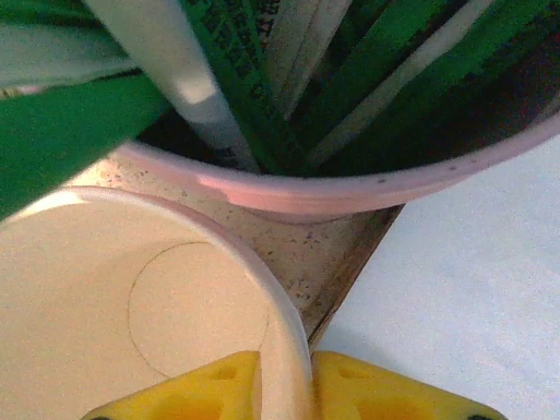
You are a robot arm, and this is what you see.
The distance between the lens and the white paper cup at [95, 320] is 140 millimeters.
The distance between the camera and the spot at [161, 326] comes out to 157 millimeters.
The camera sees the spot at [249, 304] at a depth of 153 millimeters.
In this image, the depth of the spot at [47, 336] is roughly 122 millimeters.
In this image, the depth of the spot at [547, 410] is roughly 170 millimeters.
